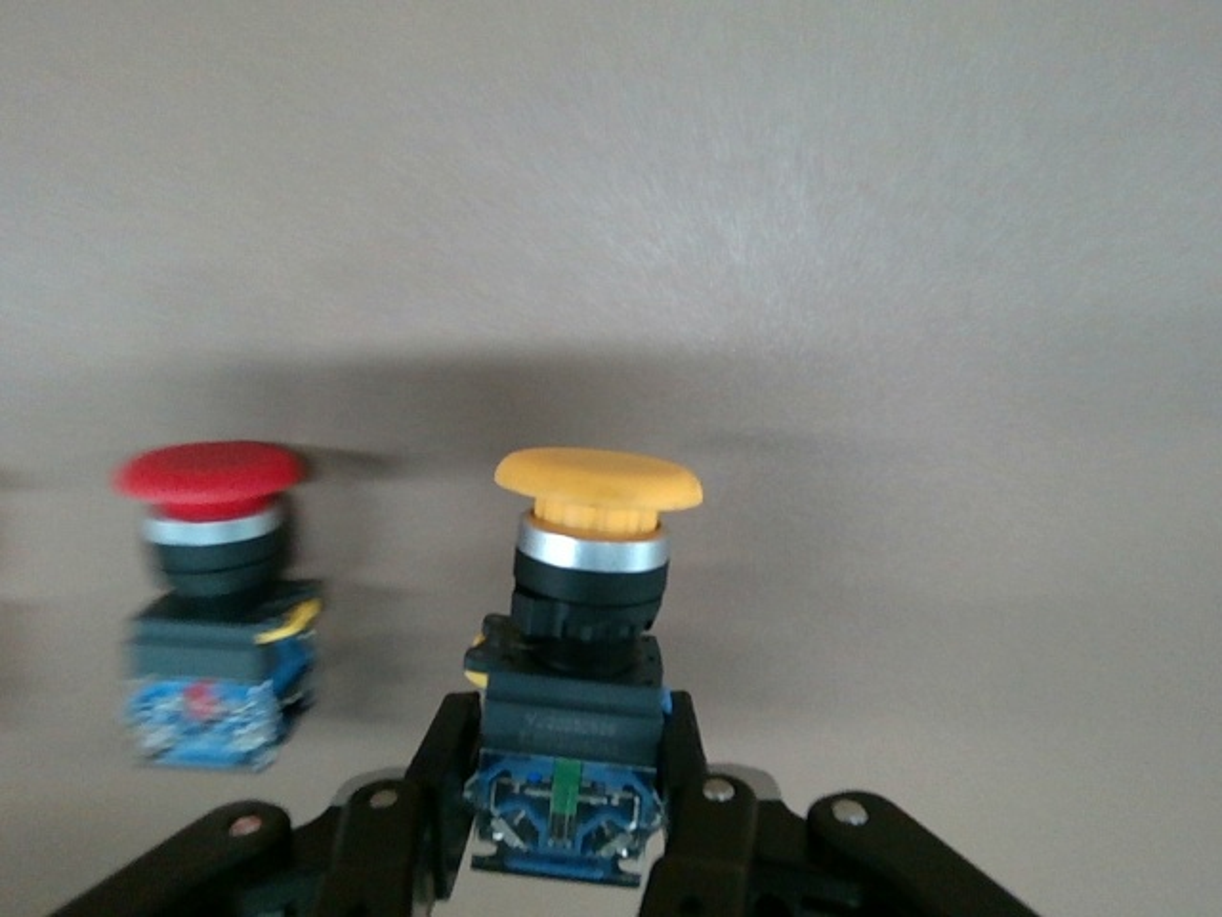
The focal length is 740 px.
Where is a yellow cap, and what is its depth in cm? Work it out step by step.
Location: (604, 495)
Opposite edges: (500, 484), (695, 504)
Size in the image = √((695 − 500)² + (504 − 484)²) = 196 px
Actual size ≈ 3.8 cm
Distance from the camera = focal length × actual size ÷ size in the image = 740 × 3.8 ÷ 196 = 14.3 cm
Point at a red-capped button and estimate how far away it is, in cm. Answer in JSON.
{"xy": [201, 482], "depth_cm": 17.1}
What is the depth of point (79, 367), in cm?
19.1
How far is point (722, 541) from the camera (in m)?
0.202
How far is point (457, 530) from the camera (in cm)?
20.1
